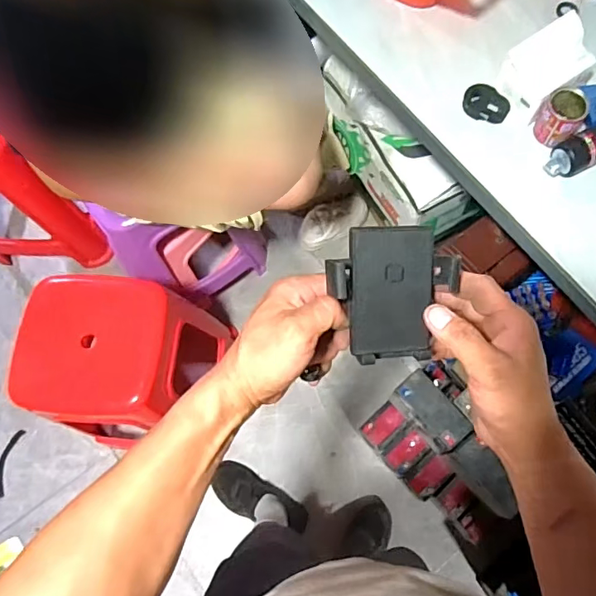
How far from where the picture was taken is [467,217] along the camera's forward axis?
119.9 centimetres

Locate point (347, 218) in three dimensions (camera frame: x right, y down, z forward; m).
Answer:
(0.160, -0.244, 1.536)

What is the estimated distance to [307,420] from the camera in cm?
141.4

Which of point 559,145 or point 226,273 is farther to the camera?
point 226,273

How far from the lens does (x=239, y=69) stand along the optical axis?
117.3 cm

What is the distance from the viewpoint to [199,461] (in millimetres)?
370

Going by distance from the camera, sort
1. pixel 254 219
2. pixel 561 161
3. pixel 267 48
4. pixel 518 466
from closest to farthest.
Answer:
pixel 518 466 → pixel 561 161 → pixel 254 219 → pixel 267 48

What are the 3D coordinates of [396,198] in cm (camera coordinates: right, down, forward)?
(24.2, -24.0, 119.0)

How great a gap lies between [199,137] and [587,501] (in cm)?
111.1

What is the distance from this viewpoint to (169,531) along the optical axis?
353 mm

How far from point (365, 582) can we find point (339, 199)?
1382mm

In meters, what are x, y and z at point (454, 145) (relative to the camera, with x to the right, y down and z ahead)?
(0.268, -0.257, 0.822)

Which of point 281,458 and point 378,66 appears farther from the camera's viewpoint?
point 281,458

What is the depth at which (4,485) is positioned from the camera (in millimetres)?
1438

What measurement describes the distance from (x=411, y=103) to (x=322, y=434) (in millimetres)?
919

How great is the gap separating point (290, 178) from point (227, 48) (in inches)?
12.97

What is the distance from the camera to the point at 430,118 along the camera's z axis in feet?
2.731

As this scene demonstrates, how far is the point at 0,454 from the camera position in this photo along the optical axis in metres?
1.498

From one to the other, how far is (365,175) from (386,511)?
901 millimetres

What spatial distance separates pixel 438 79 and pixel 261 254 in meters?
0.815

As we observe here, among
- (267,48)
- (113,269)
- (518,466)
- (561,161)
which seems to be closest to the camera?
(518,466)

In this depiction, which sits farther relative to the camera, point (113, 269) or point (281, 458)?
point (113, 269)

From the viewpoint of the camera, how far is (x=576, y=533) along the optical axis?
1.058 ft
